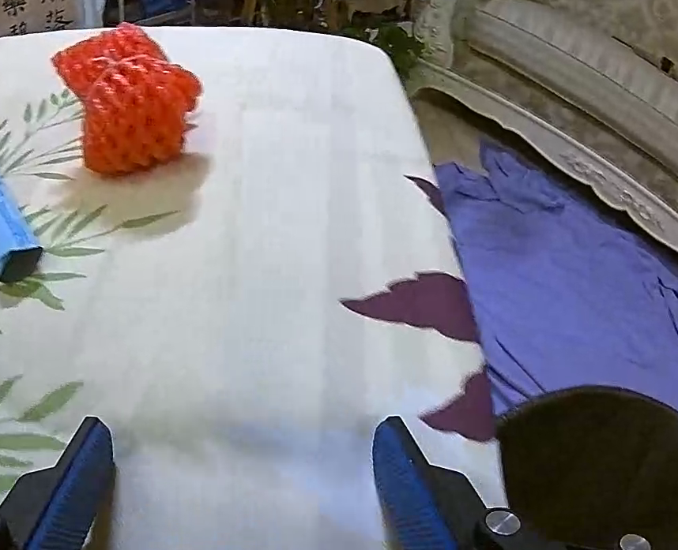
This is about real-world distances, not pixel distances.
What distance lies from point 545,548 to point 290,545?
0.059 metres

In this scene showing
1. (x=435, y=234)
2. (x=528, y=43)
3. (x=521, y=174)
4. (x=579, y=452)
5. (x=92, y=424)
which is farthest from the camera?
(x=521, y=174)

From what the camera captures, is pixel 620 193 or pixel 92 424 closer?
pixel 92 424

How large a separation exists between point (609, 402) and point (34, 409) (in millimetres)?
269

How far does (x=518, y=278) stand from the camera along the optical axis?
1113 mm

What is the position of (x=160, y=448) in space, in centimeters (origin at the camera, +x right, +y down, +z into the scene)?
(-4.4, 4.4, 11.2)

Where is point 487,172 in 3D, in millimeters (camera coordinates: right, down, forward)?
(461, -311, 1421)

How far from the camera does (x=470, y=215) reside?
1249mm

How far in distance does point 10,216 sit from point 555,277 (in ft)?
3.921

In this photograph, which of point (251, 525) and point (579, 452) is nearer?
point (251, 525)

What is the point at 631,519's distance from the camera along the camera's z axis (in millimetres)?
245

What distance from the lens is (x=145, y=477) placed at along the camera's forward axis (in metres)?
0.106

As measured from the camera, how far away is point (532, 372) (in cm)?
93.0

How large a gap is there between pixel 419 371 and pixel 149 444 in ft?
0.258

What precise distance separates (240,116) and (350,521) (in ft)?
0.618

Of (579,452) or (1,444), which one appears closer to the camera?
(1,444)

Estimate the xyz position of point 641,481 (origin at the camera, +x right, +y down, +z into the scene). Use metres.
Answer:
(0.196, 0.121, 0.242)

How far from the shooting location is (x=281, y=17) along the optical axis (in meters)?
1.250

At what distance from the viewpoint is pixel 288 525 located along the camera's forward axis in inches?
4.12

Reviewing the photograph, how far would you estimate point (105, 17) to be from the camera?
1.123 m

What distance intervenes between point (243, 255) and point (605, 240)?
1.415m

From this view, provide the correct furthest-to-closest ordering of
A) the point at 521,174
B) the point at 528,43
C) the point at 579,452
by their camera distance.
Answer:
the point at 521,174
the point at 528,43
the point at 579,452

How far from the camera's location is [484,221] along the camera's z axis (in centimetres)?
124.1
